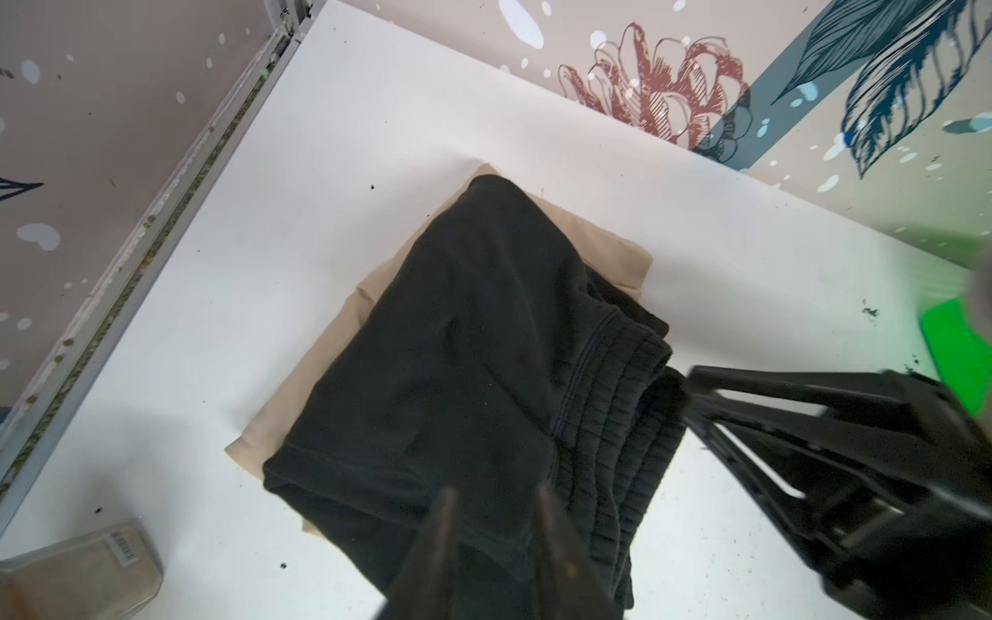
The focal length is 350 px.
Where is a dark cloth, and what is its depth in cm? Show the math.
Location: (501, 382)
Edges: (362, 328), (639, 523)
Apparent size = sqrt((639 - 362)^2 + (523 - 328)^2) = 339 px
Actual size: about 22.8 cm
Distance = focal length * actual size / apparent size = 350 * 22.8 / 339 = 23.5 cm
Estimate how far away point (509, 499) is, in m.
0.207
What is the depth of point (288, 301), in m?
0.295
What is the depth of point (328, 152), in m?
0.347
